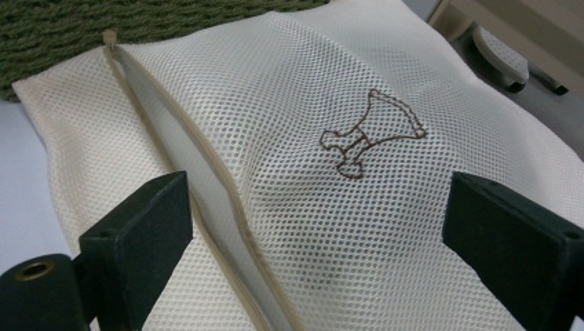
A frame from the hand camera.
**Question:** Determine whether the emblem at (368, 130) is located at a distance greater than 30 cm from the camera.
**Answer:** nope

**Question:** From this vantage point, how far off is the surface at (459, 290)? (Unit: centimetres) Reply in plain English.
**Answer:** Seen from the camera, the surface at (459, 290) lies at a depth of 18.5 cm.

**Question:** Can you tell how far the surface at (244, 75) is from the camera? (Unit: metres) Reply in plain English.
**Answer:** The surface at (244, 75) is at a depth of 0.219 m.

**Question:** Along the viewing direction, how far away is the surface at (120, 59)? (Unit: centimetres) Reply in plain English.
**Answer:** The z-distance from the camera to the surface at (120, 59) is 24.9 cm.

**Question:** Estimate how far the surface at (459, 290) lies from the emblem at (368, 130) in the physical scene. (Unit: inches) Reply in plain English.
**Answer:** In the real scene, the emblem at (368, 130) and the surface at (459, 290) are separated by 4.6 in, point to point.

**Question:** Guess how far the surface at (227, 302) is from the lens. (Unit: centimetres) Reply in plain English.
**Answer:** Looking through the camera, the surface at (227, 302) is about 19.7 cm away.

